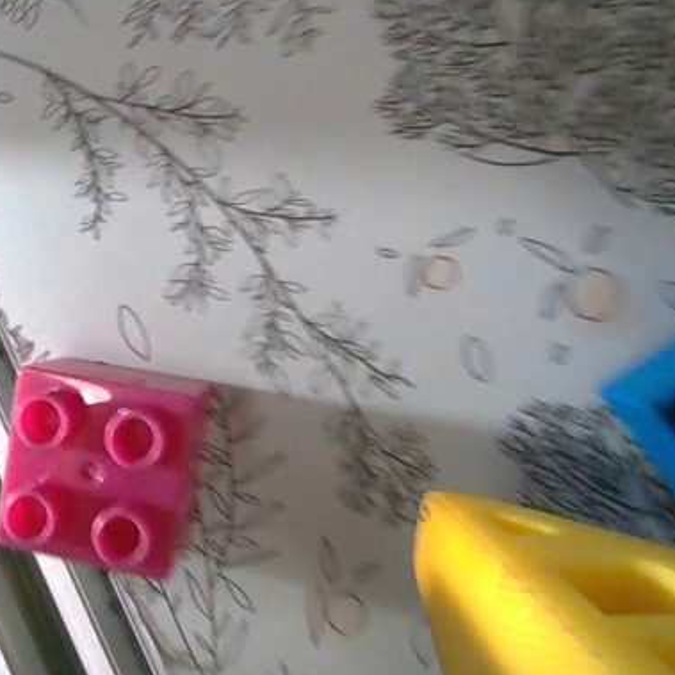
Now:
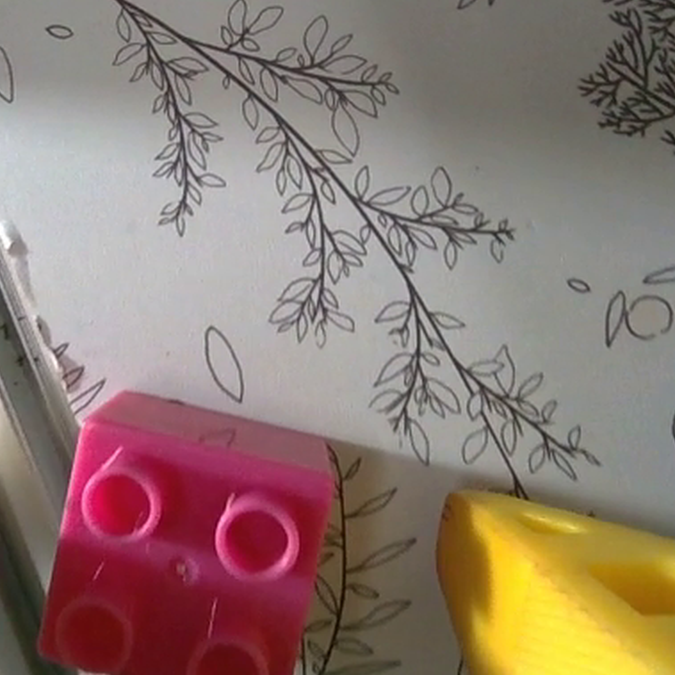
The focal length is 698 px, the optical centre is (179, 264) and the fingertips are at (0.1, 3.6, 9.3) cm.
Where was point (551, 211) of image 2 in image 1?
[362, 199]
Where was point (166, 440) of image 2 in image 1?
[76, 378]
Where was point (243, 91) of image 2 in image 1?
[135, 130]
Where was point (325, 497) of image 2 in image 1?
[186, 410]
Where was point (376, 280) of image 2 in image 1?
[239, 260]
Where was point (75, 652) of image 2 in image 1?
[14, 532]
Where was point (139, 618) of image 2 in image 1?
[58, 503]
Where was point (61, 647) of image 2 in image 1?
[7, 531]
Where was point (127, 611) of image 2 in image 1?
[48, 498]
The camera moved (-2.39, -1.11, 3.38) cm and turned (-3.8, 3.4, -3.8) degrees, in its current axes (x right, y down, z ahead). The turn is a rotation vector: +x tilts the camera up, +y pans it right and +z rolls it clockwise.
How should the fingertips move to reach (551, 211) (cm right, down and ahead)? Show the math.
Same point in image 1: (362, 199)
Lens distortion: small
With the camera's turn undone = (362, 199) rotated by (3.8, -3.4, 3.8) degrees = (325, 164)
Parallax in x = 325 - 551 = -226 px
Pixels from centre = 325 - 179 = 146 px
Depth = (focal length * move right - pixels from centre * move ahead) / parallax = (698 * (-2.39) - 146 * 3.38) / (-226) = (-1668.22 - 493.48) / (-226) = -2161.7 / (-226) = 9.6 cm
Right of the camera = (x - centre x) * depth / focal length = (551 - 179) * 9.6 / 698 = 5.1 cm
Down from the camera = (y - centre y) * depth / focal length = (211 - 264) * 9.6 / 698 = -0.7 cm
From the fingertips = (right, down, depth) - fingertips = (5.1, -0.7, 9.6) - (0.1, 3.6, 9.3) = (5.0, -4.3, 0.3) cm
Between the fingers? no
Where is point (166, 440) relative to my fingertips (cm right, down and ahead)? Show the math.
Same point in image 1: (76, 378)
Lens distortion: small
With the camera's turn undone = (76, 378) rotated by (3.8, -3.4, 3.8) degrees = (28, 323)
Parallax in x = 28 - 166 = -138 px
Pixels from centre = 28 - 179 = -151 px
Depth = (focal length * move right - pixels from centre * move ahead) / parallax = (698 * (-2.39) - (-151) * 3.38) / (-138) = (-1668.22 - (-510.38)) / (-138) = -1157.84 / (-138) = 8.4 cm
Right of the camera = (x - centre x) * depth / focal length = (166 - 179) * 8.4 / 698 = -0.2 cm
Down from the camera = (y - centre y) * depth / focal length = (440 - 264) * 8.4 / 698 = 2.1 cm
From the fingertips = (right, down, depth) - fingertips = (-0.2, 2.1, 8.4) - (0.1, 3.6, 9.3) = (-0.3, -1.5, -0.9) cm
Between the fingers? maybe
